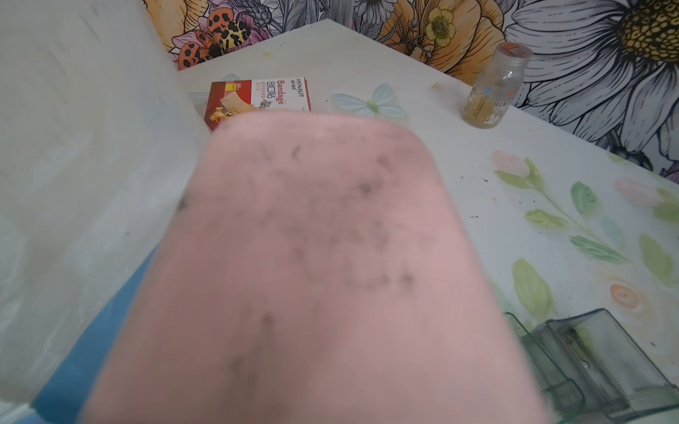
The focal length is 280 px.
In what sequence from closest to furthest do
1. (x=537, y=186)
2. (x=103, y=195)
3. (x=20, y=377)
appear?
(x=20, y=377) → (x=103, y=195) → (x=537, y=186)

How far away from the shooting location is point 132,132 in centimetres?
11.5

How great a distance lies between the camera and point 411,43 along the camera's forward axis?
58.4 centimetres

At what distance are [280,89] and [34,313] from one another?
0.339 meters

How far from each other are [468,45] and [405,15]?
5.47 inches

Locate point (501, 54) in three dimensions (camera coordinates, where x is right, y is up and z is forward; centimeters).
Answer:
(19.3, 18.0, 35.7)

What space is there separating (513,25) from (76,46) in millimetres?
559

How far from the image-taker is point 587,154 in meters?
0.410

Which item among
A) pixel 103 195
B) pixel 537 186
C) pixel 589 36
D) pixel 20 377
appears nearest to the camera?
pixel 20 377

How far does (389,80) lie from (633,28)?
0.294m

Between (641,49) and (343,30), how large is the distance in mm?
452

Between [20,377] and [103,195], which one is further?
[103,195]

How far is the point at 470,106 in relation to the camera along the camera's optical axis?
41.4 centimetres

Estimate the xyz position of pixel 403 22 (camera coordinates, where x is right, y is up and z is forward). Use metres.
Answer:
(0.127, 0.361, 0.570)

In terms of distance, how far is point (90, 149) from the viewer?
3.95 inches

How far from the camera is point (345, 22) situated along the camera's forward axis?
0.653m

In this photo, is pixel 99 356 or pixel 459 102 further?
pixel 459 102

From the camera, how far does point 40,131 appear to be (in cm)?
8.4

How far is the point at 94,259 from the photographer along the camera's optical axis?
0.108 meters

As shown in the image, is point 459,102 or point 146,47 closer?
point 146,47

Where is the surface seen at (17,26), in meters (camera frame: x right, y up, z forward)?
(-0.101, 0.054, 0.073)

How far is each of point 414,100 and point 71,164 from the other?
445mm

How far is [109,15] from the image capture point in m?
0.099
